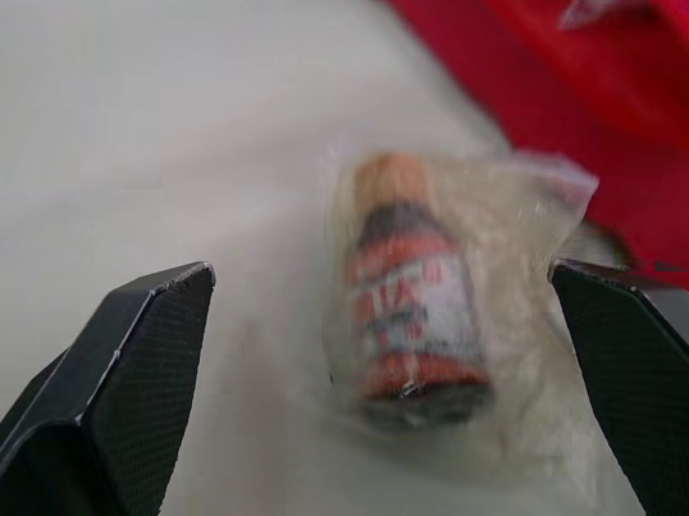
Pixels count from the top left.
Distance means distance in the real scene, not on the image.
Query: Pixel (389, 414) from pixel (500, 465), distance? Tell me briefly.
Result: About 27 mm apart.
Query: In this picture, how far from the camera is pixel (389, 414)? Tell me briefly.
Result: Somewhere near 100 mm.
Query: How much distance separates the camera from pixel (500, 465)? Tell me briefly.
Result: Pixel (500, 465) sits about 105 mm away.
Query: What depth would a depth sensor at the camera report for pixel (183, 290)? Tell me briefly.
Result: Roughly 83 mm from the viewpoint.
Query: By what amount is pixel (579, 1) deeper than pixel (369, 201)? Tell me briefly.
Result: That's about 44 mm.
